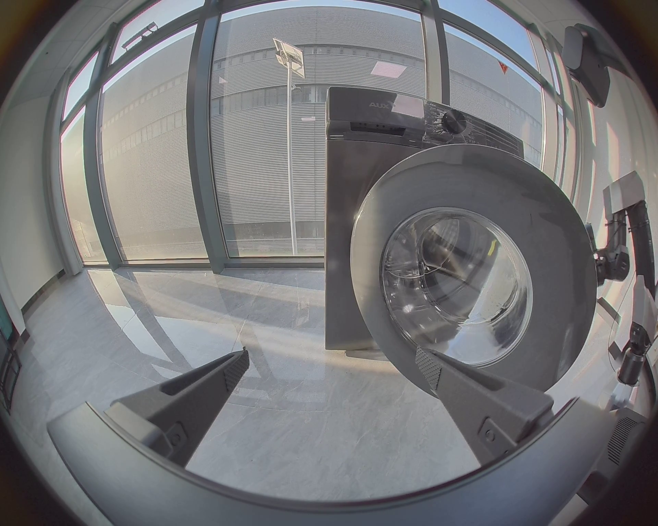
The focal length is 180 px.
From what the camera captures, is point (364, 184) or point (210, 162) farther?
point (210, 162)

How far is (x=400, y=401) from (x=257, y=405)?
479 mm

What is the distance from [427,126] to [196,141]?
46.63 inches

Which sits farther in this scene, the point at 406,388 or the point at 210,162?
the point at 210,162

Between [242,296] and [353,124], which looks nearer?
[353,124]

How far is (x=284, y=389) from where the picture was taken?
0.53 metres

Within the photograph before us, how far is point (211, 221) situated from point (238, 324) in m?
0.74

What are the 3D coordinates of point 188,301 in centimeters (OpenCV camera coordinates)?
(-85.0, 23.6, 89.9)

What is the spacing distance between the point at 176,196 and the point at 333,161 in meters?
1.31

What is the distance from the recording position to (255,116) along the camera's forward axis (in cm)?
85.3

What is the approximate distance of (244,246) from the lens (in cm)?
126.1

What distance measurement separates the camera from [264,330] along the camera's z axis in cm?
77.1

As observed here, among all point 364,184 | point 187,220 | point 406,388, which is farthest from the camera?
point 187,220

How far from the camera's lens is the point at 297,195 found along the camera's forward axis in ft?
3.62

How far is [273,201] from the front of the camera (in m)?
1.11

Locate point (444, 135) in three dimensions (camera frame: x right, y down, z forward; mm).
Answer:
(263, -291, 305)

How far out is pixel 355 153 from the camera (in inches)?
13.61

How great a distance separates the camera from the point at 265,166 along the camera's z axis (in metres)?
1.01

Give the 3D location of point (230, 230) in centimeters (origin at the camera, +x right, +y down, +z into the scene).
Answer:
(-72.0, -23.5, 119.9)

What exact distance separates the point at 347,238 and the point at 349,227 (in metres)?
0.03

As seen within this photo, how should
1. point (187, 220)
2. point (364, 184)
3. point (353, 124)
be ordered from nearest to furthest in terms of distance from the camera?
point (353, 124)
point (364, 184)
point (187, 220)

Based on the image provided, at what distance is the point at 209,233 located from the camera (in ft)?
3.48

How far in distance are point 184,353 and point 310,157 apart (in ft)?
4.04
